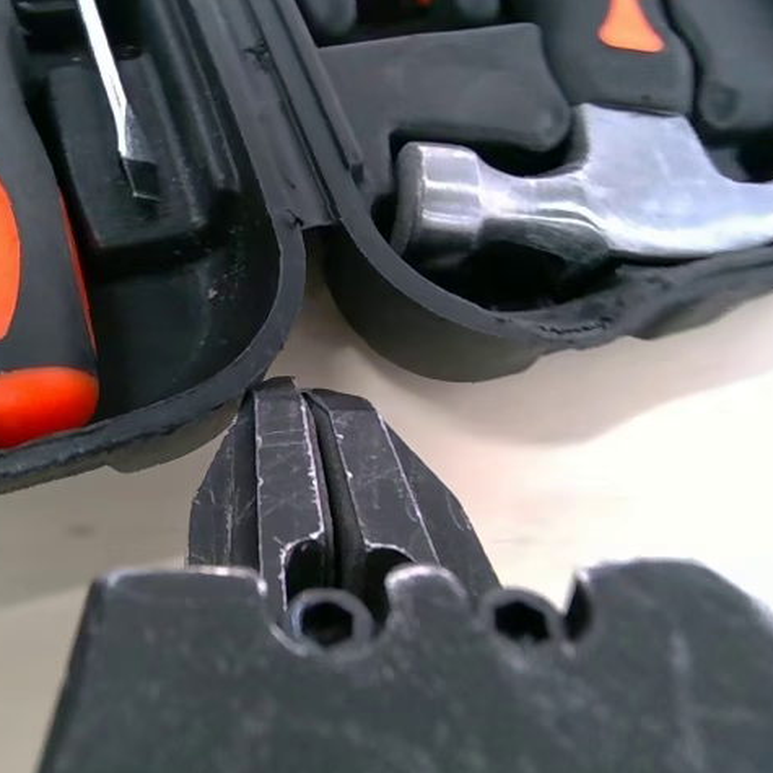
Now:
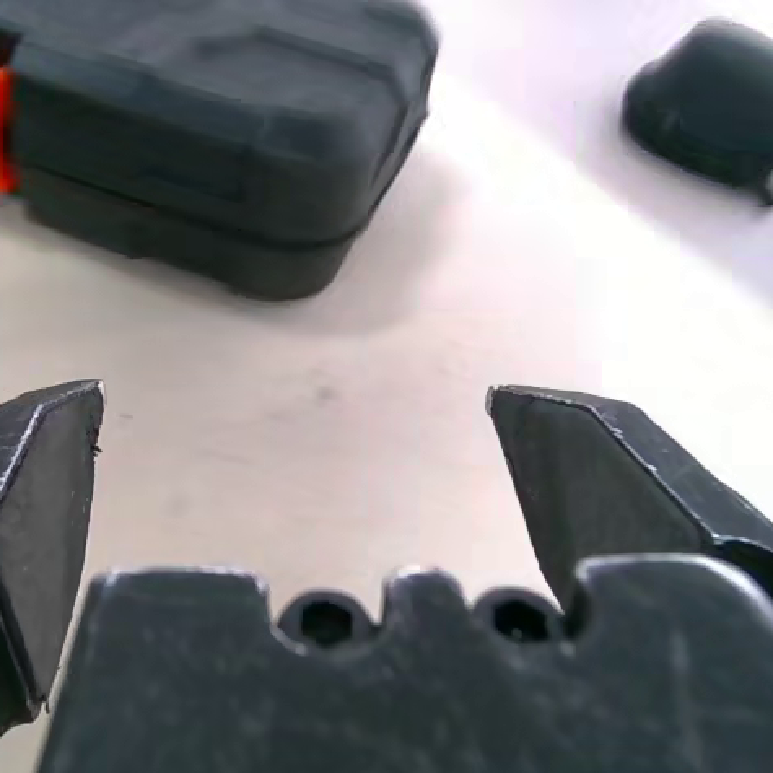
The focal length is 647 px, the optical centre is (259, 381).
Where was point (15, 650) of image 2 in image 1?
on the gripper
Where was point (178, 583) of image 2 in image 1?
on the gripper
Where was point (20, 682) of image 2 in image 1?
on the gripper
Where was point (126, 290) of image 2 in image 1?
hidden
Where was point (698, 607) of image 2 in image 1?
on the gripper
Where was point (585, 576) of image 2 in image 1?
on the gripper
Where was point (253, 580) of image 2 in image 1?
on the gripper
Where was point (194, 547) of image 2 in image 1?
out of view
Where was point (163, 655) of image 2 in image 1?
on the gripper
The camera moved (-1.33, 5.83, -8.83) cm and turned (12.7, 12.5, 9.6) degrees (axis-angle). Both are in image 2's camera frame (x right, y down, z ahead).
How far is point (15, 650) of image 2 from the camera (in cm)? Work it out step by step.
In image 1: it moves with the camera, so can't triangulate
Depth ≈ 6.4 cm
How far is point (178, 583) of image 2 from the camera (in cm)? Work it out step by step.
In image 1: it moves with the camera, so can't triangulate
Depth ≈ 5.2 cm
